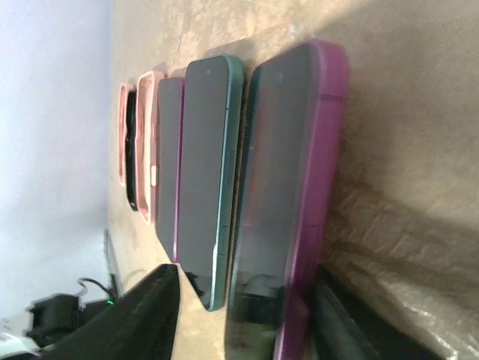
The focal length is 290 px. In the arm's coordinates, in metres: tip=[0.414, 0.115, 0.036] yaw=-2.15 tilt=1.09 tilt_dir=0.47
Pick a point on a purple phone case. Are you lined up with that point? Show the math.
Purple phone case: at (303, 259)
Where the gripper would land if it went straight down: (271, 274)
Gap right in the picture ≈ 0.016 m
Gap up in the picture ≈ 0.009 m
Picture right, in the arm's axes = (cos(yaw), sin(yaw)) = (cos(-2.15), sin(-2.15)) = (-0.547, -0.837)
Picture up, in the arm's axes = (-sin(yaw), cos(yaw)) = (0.837, -0.547)
Move = gap right × picture right + gap up × picture up = 0.016 × (-0.547, -0.837) + 0.009 × (0.837, -0.547) = (-0.001, -0.018) m
New position = tip + move = (0.414, 0.115) + (-0.001, -0.018) = (0.413, 0.097) m
Length of the move = √((-0.001)² + (-0.018)²) = 0.018 m
Lined up (within 0.02 m)? 0.018 < 0.02, so yes
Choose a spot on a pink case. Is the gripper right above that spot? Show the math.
Pink case: at (144, 139)
Where the gripper would land if it went straight down: (271, 274)
Gap right in the picture ≈ -0.269 m
Gap up in the picture ≈ 0.079 m
Picture right, in the arm's axes = (cos(yaw), sin(yaw)) = (cos(-2.15), sin(-2.15)) = (-0.547, -0.837)
Picture up, in the arm's axes = (-sin(yaw), cos(yaw)) = (0.837, -0.547)
Move = gap right × picture right + gap up × picture up = -0.269 × (-0.547, -0.837) + 0.079 × (0.837, -0.547) = (0.213, 0.182) m
New position = tip + move = (0.414, 0.115) + (0.213, 0.182) = (0.627, 0.297) m
Length of the move = √(0.213² + 0.182²) = 0.280 m
Lined up (within 0.02 m)? 0.280 ≥ 0.02, so no
